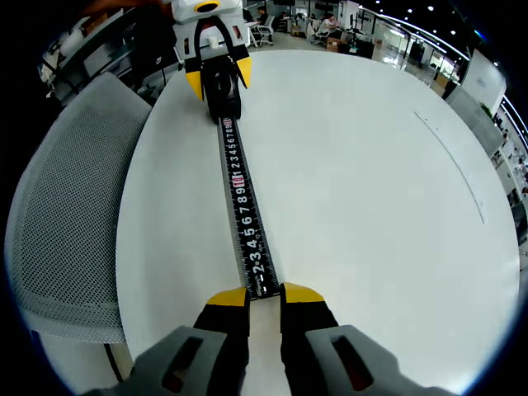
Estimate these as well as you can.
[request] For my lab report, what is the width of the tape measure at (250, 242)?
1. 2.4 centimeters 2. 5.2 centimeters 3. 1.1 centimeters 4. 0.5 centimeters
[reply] 1
